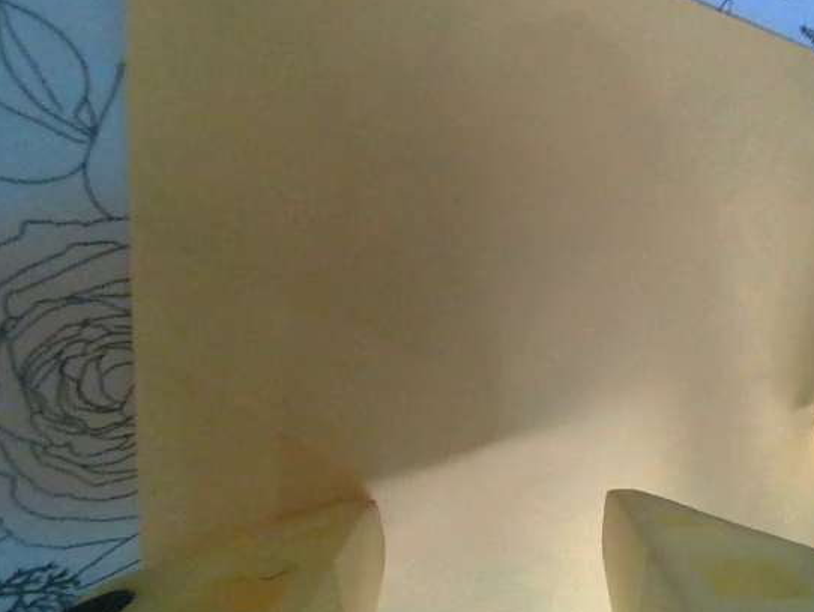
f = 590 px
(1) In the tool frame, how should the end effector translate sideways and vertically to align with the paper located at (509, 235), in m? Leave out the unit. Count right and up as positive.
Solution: 0.003, 0.041
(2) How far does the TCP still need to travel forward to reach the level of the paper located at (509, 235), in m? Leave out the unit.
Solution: 0.020
